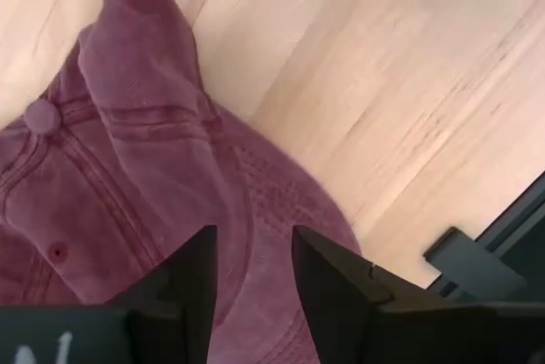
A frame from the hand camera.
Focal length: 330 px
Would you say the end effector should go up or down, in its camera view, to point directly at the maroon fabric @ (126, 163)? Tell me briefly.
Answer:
That's a move up.
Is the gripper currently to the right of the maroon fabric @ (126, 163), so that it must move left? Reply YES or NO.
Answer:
YES.
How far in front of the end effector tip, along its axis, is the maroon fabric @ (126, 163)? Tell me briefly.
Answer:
1.7 inches forward.
